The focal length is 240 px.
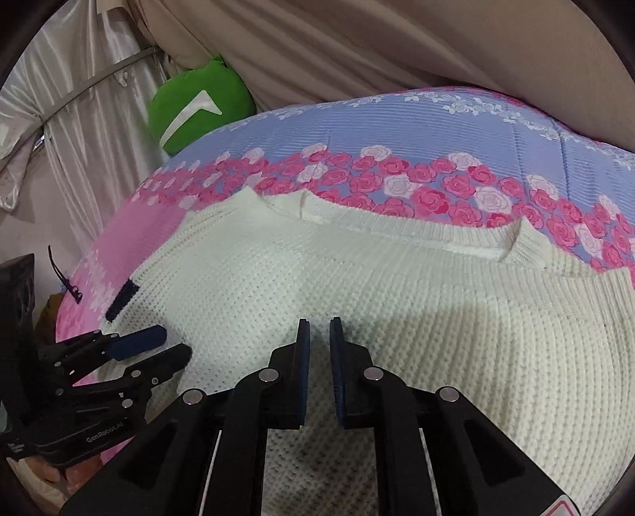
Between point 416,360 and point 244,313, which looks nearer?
point 416,360

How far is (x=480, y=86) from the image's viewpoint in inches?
9.78

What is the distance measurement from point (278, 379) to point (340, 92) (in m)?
0.510

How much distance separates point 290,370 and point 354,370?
24mm

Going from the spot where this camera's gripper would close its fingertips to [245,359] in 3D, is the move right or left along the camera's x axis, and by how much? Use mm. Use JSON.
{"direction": "left", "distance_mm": 42}

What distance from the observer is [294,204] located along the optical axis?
23.9 cm

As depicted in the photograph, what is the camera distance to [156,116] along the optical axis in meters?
0.524

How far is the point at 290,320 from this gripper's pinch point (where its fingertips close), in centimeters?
1.8

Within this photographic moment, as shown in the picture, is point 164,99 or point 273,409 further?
point 164,99

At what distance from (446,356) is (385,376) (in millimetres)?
48

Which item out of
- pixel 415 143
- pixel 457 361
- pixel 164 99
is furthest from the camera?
pixel 164 99

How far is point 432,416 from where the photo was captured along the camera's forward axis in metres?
0.060

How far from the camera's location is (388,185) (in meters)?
0.210

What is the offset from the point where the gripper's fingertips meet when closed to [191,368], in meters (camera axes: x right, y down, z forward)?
(-0.081, 0.031, 0.001)

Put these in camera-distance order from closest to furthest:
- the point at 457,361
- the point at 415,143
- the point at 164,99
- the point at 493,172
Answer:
the point at 457,361, the point at 493,172, the point at 415,143, the point at 164,99

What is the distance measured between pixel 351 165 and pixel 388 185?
0.179ft

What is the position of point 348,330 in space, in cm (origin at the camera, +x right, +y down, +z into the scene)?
(1.7, 3.6, 12.4)

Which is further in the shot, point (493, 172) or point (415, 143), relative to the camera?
point (415, 143)

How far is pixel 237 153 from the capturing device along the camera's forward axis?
352 mm

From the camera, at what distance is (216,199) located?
0.304 meters

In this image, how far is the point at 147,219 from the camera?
15.60 inches

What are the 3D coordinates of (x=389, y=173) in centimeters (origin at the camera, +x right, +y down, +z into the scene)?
(7.1, -8.6, 21.6)

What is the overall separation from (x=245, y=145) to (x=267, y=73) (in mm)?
258

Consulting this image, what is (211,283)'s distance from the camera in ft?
0.550

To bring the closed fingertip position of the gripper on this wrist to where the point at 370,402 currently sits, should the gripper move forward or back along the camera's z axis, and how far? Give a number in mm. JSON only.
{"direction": "back", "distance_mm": 61}

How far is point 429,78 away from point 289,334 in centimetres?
43.4

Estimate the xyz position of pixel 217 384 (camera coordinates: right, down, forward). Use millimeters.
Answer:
(-58, 72, 121)
